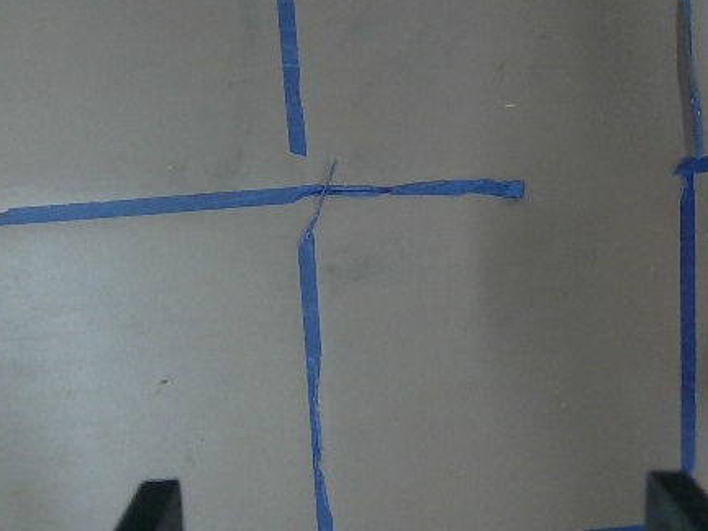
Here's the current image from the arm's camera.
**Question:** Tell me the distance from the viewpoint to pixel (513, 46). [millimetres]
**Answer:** Roughly 449 millimetres from the viewpoint.

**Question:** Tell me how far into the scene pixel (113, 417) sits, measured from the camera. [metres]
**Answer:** Maybe 0.479 metres.

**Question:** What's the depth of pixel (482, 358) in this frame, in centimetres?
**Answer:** About 48.5 centimetres from the camera.

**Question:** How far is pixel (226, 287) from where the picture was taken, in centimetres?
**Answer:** That's 46.7 centimetres.

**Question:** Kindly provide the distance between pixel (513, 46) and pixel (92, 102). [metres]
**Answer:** 0.252 metres or so.

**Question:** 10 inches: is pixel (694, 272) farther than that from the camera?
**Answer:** yes

